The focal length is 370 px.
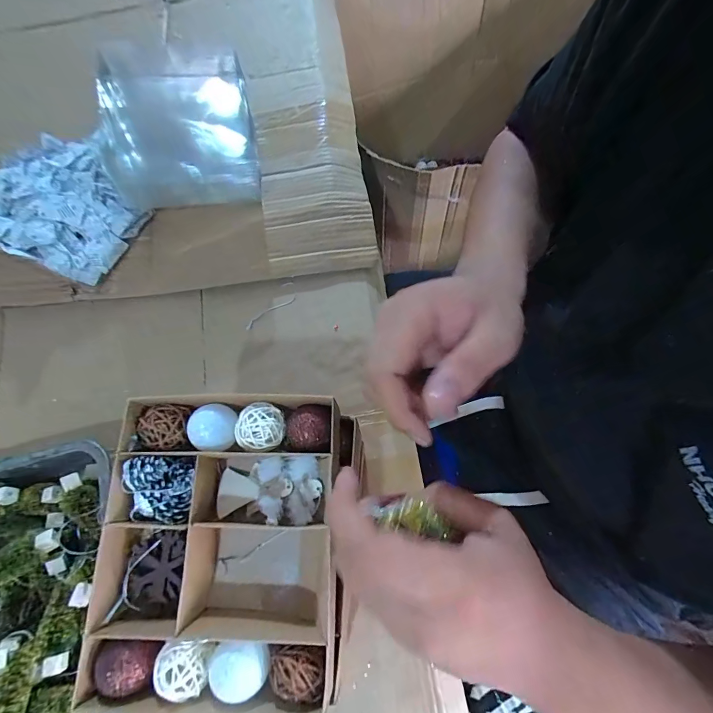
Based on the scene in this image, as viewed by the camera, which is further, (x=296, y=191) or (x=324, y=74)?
(x=324, y=74)

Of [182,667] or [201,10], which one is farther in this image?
[201,10]

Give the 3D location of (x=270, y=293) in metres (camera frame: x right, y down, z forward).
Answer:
(-0.112, -0.079, 0.499)

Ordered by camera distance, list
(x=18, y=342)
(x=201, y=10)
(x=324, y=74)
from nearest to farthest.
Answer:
1. (x=18, y=342)
2. (x=324, y=74)
3. (x=201, y=10)

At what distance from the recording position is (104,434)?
17.65 inches

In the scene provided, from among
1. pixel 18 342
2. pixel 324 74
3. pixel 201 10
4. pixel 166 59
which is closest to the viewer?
pixel 18 342

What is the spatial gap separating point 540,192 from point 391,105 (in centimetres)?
102.1

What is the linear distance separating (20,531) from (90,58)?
32.17 inches

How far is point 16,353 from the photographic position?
0.483m

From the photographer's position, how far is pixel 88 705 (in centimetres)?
22.8

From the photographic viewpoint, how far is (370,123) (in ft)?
3.737

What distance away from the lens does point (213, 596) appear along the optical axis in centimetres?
27.7

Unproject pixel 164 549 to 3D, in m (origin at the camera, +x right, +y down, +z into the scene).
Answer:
(-0.145, 0.147, 0.276)

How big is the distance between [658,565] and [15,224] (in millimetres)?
758

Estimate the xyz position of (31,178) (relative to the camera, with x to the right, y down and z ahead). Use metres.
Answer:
(-0.418, -0.226, 0.510)

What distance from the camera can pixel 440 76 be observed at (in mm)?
1118

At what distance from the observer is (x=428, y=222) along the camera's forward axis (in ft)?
2.449

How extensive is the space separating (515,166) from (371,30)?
34.23 inches

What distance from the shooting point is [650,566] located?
0.893 feet

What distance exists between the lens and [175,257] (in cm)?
51.0

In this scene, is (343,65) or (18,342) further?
(343,65)

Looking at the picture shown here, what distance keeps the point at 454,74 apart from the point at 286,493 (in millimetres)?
1280

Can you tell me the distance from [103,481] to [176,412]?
0.169m
